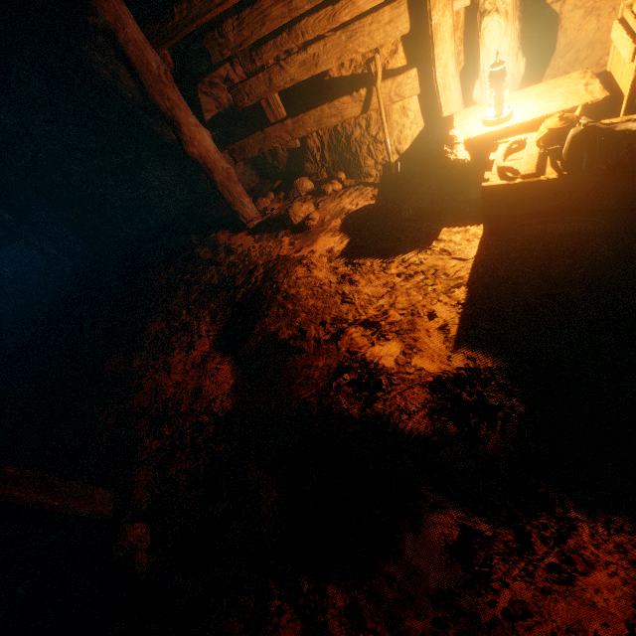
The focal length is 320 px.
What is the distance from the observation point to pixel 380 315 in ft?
8.98

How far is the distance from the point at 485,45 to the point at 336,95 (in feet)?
5.53

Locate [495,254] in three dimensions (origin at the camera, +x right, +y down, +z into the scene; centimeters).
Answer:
(143, -51, 256)

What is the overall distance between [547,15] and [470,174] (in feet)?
6.30

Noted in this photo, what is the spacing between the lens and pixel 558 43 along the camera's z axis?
11.0ft

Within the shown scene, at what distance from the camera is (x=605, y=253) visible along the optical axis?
2262mm

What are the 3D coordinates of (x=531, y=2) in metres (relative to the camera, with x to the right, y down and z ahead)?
(2.08, -3.08, 3.11)

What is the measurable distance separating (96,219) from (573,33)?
301 inches

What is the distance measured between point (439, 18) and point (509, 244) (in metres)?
2.04

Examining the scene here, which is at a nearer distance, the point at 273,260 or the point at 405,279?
the point at 405,279

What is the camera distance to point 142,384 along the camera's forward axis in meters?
3.60

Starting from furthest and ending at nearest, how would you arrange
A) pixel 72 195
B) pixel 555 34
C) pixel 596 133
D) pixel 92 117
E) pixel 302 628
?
1. pixel 72 195
2. pixel 92 117
3. pixel 555 34
4. pixel 596 133
5. pixel 302 628

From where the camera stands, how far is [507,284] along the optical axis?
233 cm

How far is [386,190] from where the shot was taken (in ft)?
12.5

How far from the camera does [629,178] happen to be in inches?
79.0

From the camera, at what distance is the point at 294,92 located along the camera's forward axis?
4141mm

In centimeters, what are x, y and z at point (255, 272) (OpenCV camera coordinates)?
(-80, -58, 409)

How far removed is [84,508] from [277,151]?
4847mm

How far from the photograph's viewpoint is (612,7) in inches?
119

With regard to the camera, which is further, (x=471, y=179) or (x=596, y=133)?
(x=471, y=179)

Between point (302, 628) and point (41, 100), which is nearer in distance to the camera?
point (302, 628)

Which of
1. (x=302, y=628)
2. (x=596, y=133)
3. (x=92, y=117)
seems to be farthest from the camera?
(x=92, y=117)

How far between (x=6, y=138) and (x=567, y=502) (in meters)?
8.49
